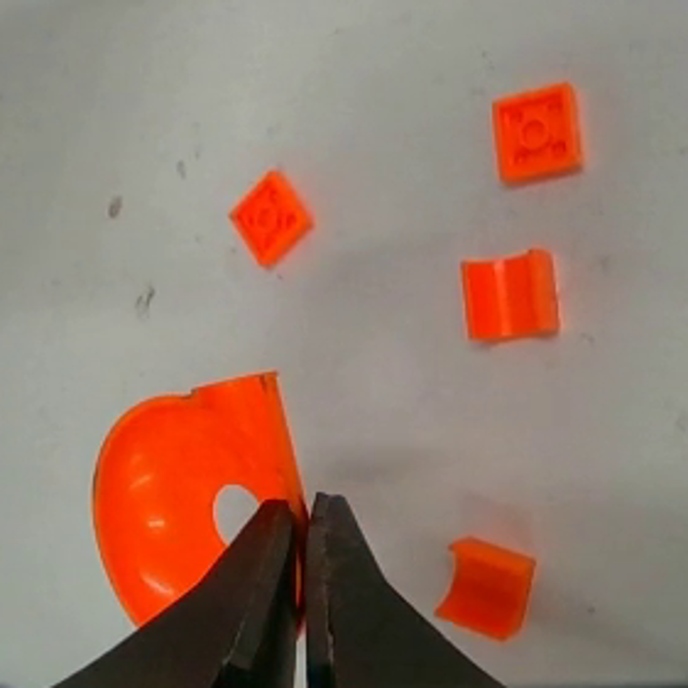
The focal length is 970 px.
Relative to the camera, the orange lego seen at (539, 143) sits at a depth of 0.19 metres.
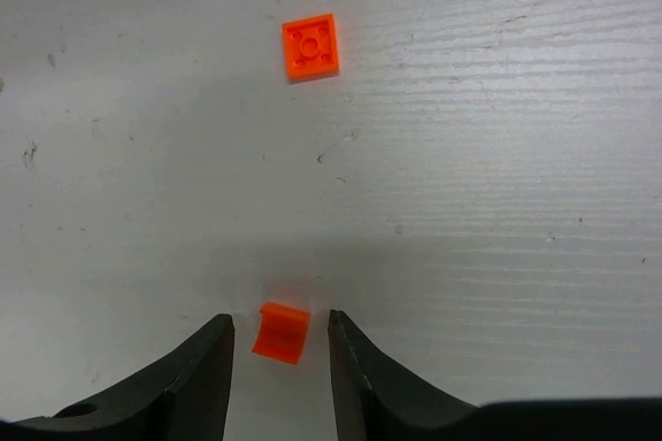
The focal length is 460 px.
Relative to the camera, the orange square seen at (310, 45) sits at a depth of 0.14 metres.
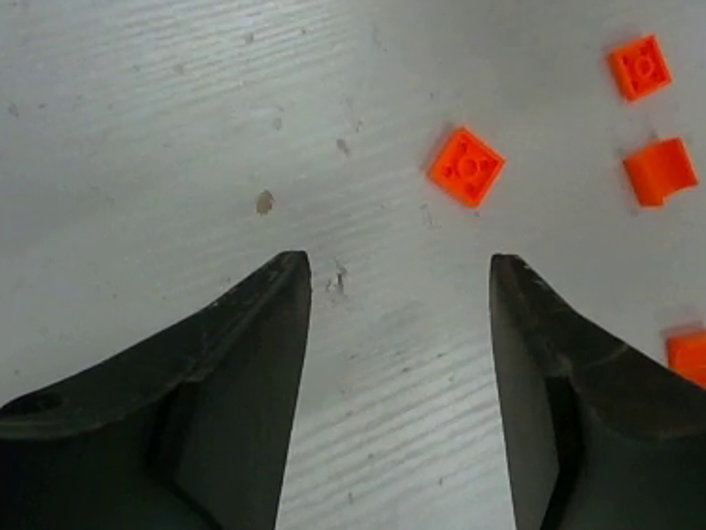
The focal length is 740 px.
Relative to the camera, the orange lego brick seen at (465, 170) sits at a depth of 0.20 metres.
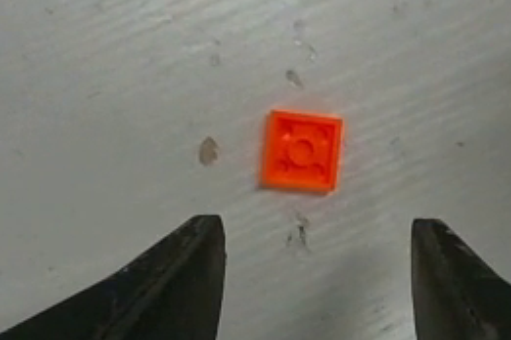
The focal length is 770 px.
Relative to the camera, the orange lego brick seen at (302, 141) sits at a depth of 0.17 metres.
